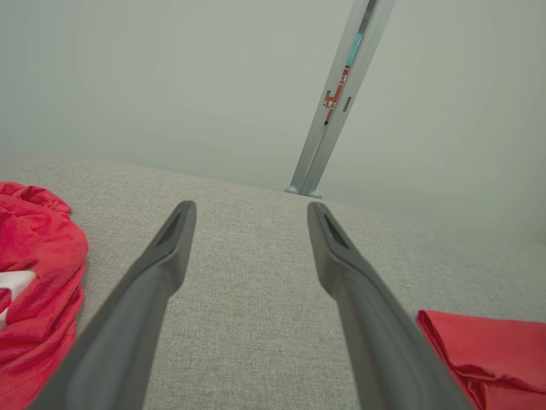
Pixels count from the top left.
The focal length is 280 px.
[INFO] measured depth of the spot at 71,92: 58 cm
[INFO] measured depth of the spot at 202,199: 35 cm
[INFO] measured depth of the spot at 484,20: 62 cm
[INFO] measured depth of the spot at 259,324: 22 cm
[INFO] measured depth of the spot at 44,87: 56 cm
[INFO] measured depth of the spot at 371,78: 66 cm
